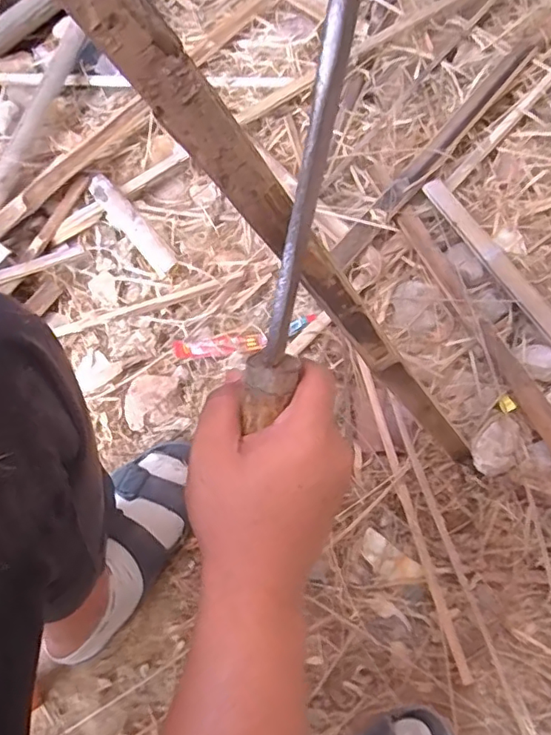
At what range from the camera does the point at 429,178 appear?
76.4cm

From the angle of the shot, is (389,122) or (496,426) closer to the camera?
(496,426)

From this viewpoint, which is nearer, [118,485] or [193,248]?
[118,485]

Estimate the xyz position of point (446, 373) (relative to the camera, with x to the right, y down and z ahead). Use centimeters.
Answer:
(20.7, 0.7, 68.1)

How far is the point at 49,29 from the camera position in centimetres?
105.4

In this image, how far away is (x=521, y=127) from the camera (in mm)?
825

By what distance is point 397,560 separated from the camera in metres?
0.622

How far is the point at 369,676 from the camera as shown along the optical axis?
1.946 feet

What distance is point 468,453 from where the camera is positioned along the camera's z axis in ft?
2.208

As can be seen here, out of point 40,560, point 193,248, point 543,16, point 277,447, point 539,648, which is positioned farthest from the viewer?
point 543,16

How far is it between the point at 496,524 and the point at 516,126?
571 millimetres

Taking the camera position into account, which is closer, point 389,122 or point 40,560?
point 40,560

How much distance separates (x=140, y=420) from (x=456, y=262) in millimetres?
457

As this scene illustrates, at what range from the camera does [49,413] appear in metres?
0.329

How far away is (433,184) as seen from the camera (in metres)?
0.762

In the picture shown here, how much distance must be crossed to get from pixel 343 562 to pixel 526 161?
0.598m

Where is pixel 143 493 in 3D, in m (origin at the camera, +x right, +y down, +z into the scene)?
(-0.150, 0.142, 0.641)

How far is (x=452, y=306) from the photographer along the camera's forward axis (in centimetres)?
71.5

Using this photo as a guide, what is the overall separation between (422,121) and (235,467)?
2.389 ft

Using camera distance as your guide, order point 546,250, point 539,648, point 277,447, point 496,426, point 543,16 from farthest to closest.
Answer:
point 543,16 → point 546,250 → point 496,426 → point 539,648 → point 277,447

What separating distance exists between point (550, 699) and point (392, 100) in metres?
0.792

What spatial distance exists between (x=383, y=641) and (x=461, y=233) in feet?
1.659

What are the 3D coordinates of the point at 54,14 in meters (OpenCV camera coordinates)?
(-0.411, -0.656, 1.050)
